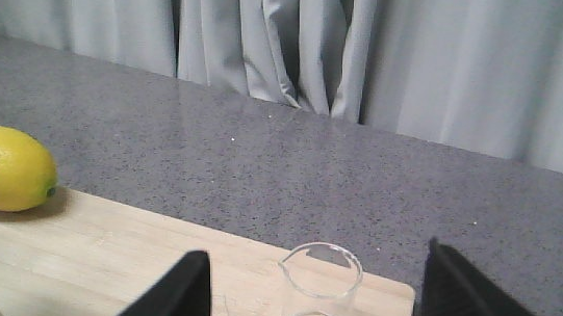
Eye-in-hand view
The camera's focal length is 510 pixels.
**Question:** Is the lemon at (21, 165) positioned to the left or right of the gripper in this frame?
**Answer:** left

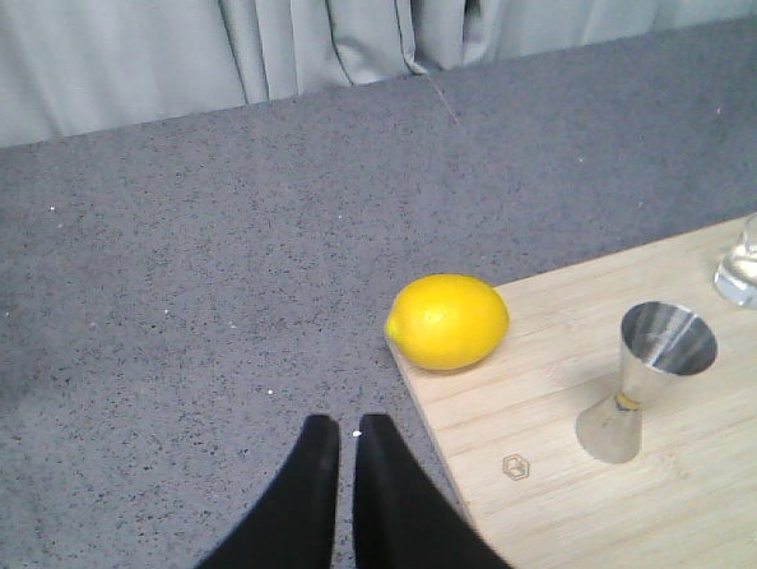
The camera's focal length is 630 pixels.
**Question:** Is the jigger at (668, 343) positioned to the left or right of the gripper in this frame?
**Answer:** right

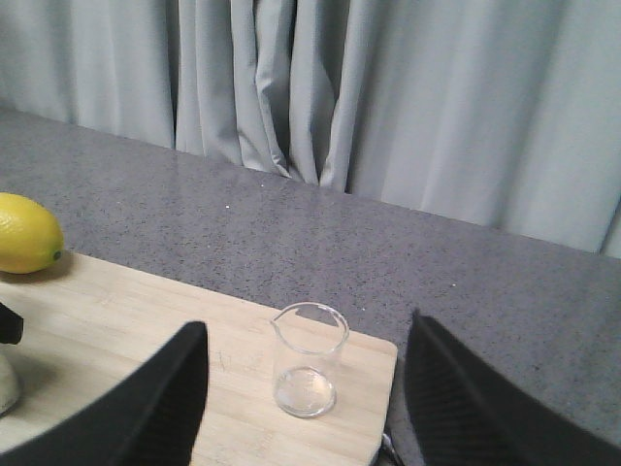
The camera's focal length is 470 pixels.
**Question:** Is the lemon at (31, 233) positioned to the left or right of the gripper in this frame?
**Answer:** left

